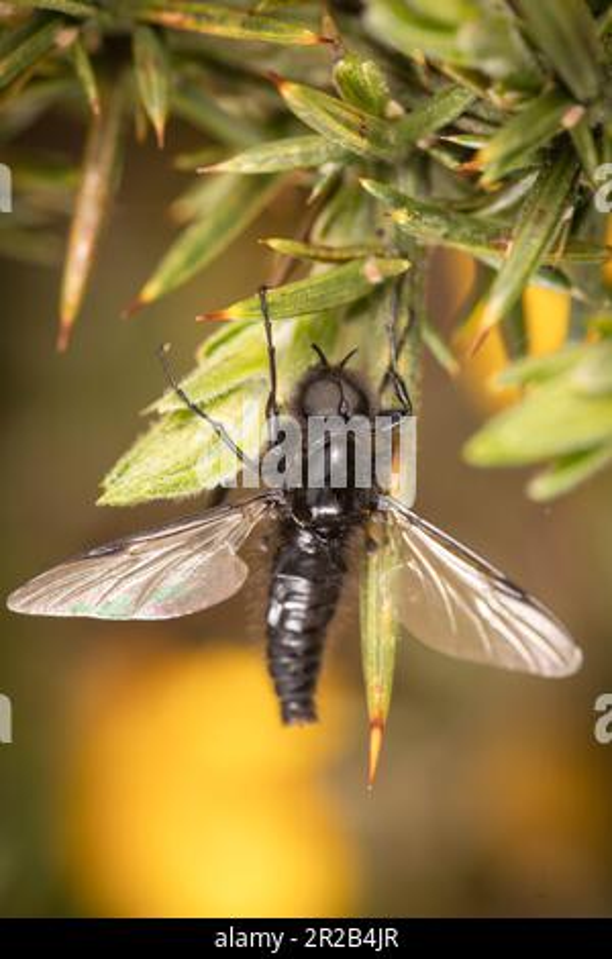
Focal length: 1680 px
Q: What's the distance to the green spiny leaf at 92,207 from the camera position?
A. 107 mm
B. 58 mm
C. 31 mm
D. 199 mm
A: B. 58 mm
Q: How much distance separates the camera from the black fly at 311,558?
A. 37 mm
B. 62 mm
A: B. 62 mm
Q: The point at 578,509 is how far from the camera?
A. 154 mm
B. 79 mm
A: B. 79 mm
Q: Depth check: which is nearer the camera, the point at 590,576 or the point at 398,9?
A. the point at 398,9
B. the point at 590,576
A: A. the point at 398,9
Q: I'm wondering how far the point at 590,576 is from the black fly at 311,558. Report lengths in mm.
A: 21 mm.
Q: Tell me the distance from the camera to the point at 298,755.
A. 139 mm
B. 83 mm
C. 232 mm
A: B. 83 mm
Q: dist the point at 578,509 to the green spiny leaf at 92,207?
A. 7 mm
B. 31 mm
C. 14 mm
A: B. 31 mm
